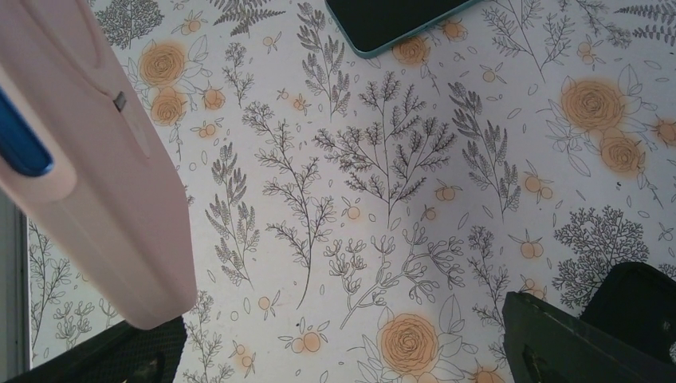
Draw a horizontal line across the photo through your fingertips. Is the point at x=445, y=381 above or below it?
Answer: Below.
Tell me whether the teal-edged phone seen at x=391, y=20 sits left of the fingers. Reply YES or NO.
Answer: NO.
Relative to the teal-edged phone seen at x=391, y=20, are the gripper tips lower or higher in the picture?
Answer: Lower.
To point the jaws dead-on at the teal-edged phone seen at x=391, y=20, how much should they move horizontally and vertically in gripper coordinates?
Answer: 3.3 cm right and 8.1 cm up.
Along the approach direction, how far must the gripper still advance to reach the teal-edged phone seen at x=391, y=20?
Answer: Around 23.4 cm.
